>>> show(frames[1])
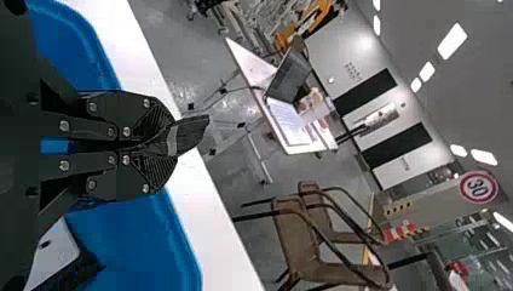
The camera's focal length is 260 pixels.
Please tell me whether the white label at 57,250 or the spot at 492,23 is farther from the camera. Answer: the spot at 492,23
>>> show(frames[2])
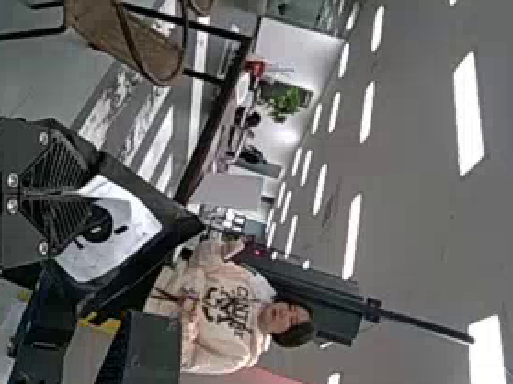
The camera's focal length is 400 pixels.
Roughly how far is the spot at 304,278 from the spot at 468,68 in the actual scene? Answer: roughly 2.82 meters
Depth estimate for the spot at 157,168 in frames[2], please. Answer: roughly 4.76 meters
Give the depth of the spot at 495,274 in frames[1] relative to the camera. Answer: roughly 7.54 meters
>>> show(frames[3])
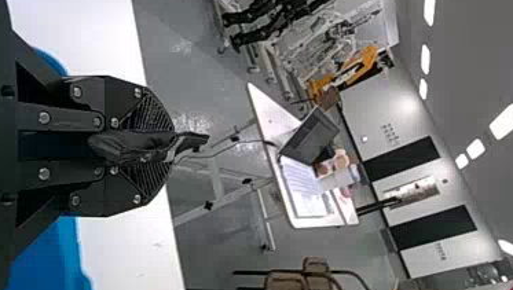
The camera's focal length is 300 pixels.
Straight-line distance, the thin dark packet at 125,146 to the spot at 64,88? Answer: roughly 0.04 meters
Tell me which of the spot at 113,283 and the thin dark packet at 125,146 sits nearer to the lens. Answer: the thin dark packet at 125,146
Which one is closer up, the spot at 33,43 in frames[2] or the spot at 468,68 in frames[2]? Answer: the spot at 33,43 in frames[2]
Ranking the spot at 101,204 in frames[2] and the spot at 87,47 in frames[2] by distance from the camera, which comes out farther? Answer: the spot at 87,47 in frames[2]
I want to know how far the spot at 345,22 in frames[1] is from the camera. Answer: roughly 8.01 meters
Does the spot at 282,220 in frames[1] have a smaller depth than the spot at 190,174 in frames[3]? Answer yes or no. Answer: yes
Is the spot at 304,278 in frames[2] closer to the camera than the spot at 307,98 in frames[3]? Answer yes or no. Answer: yes
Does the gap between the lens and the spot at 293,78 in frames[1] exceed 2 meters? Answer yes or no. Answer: no
